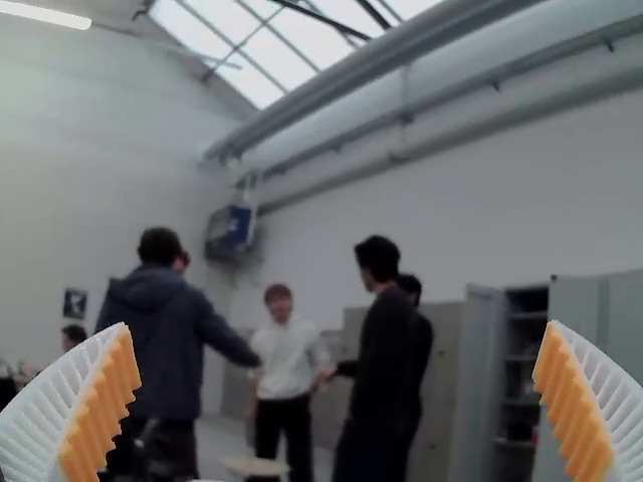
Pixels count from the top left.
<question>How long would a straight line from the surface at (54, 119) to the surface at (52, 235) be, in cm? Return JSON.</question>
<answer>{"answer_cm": 142}</answer>
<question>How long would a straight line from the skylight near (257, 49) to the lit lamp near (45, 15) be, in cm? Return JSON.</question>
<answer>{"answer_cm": 295}</answer>
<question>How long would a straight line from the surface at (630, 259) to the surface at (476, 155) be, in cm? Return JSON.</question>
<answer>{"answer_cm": 207}</answer>
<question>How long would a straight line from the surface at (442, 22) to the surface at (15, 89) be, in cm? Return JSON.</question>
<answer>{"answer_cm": 487}</answer>
